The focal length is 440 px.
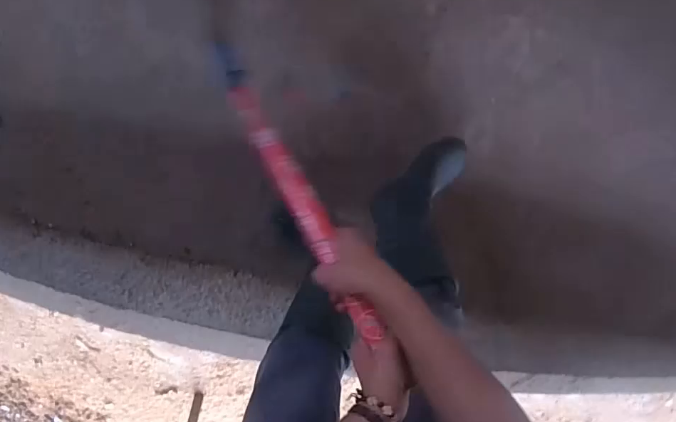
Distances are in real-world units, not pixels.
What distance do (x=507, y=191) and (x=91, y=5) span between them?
3.768ft

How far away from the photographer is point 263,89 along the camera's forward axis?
99.7 cm

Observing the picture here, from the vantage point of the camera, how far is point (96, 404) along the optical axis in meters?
1.24

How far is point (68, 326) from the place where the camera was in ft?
3.83

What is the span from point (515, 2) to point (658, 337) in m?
1.20

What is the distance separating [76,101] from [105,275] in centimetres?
44.7

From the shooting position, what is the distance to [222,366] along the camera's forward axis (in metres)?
1.22

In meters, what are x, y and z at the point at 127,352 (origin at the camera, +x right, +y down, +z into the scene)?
(-0.650, 0.426, 1.185)

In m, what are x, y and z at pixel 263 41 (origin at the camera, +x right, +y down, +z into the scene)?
(-0.177, -0.398, 0.966)

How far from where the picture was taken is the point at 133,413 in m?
1.26

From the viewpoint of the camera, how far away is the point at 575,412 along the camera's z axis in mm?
1337

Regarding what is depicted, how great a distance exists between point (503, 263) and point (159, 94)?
0.98 meters

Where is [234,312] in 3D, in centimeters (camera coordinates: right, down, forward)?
(-23.8, 23.0, 96.5)

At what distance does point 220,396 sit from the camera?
1.24 metres

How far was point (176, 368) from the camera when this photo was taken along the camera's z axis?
3.960ft

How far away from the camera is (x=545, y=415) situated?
4.347 feet

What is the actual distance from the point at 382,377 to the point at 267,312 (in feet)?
1.96

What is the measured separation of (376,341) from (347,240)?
0.12 meters
